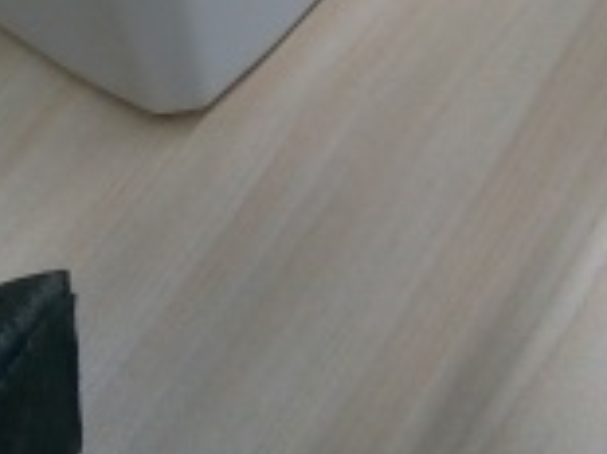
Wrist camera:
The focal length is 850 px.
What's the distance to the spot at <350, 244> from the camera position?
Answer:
16.5 cm
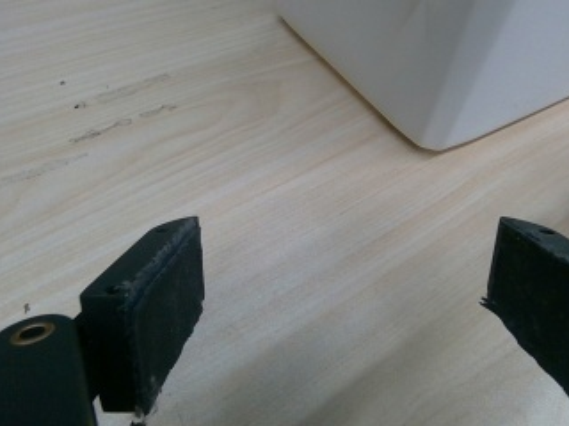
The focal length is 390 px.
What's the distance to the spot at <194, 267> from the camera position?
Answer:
9.4 cm
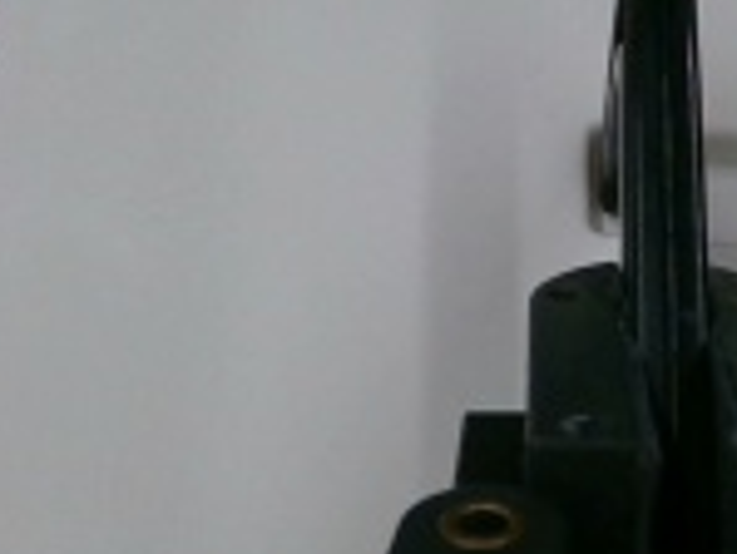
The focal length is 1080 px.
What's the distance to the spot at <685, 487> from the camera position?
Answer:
8.1 cm
